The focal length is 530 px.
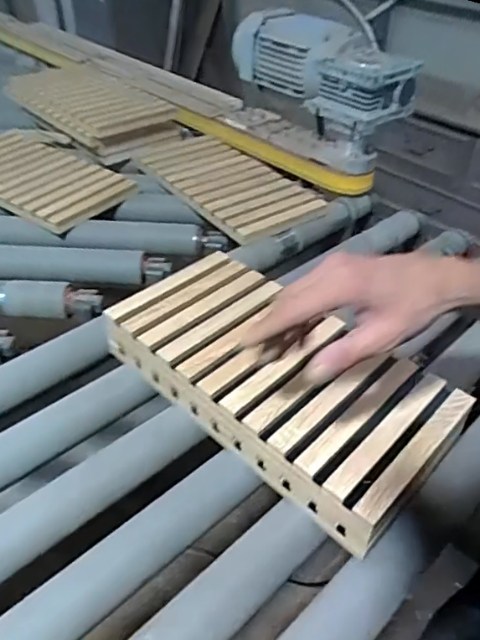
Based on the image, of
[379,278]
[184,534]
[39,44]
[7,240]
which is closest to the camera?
[379,278]

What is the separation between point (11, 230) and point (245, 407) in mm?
561

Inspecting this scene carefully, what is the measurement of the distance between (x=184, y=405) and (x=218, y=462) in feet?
0.229

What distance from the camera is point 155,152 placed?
1.000 metres

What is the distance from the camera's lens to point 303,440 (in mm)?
468

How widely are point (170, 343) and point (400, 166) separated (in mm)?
1418

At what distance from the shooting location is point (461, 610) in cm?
41.5

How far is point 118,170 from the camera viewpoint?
0.985 m

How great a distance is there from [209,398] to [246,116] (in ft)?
2.323

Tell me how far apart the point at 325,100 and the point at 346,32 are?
137 mm

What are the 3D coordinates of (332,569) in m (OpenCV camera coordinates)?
(0.081, 0.218, 0.462)

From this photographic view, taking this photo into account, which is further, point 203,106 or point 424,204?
point 424,204

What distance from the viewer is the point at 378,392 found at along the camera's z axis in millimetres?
512

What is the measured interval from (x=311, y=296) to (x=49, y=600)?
13.17 inches

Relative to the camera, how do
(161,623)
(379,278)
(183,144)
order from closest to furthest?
(379,278) < (161,623) < (183,144)

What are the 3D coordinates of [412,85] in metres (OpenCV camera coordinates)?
(0.282, -0.384, 0.848)

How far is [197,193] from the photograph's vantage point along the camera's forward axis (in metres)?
0.895

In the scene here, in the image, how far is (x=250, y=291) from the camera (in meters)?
0.637

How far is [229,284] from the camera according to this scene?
2.110 ft

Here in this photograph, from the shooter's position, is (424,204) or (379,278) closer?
(379,278)

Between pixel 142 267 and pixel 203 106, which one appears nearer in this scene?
pixel 142 267

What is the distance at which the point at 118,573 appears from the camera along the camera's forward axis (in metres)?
0.467

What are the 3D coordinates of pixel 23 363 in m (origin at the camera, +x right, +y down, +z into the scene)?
(-0.259, 0.052, 0.631)
